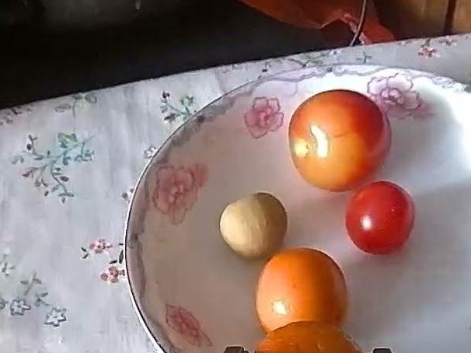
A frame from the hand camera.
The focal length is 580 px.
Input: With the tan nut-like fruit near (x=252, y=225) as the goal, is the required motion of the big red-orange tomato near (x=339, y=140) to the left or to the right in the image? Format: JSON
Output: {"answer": "left"}
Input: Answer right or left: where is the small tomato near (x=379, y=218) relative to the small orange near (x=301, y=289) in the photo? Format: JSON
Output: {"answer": "right"}
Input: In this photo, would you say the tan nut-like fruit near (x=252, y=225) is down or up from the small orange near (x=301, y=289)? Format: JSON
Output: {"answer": "up"}
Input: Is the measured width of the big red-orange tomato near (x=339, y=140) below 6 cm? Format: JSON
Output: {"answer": true}
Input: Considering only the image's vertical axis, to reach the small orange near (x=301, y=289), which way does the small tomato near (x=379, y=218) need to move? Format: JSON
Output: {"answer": "down"}
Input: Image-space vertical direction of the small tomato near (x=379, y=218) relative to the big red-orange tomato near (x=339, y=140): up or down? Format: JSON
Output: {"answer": "down"}
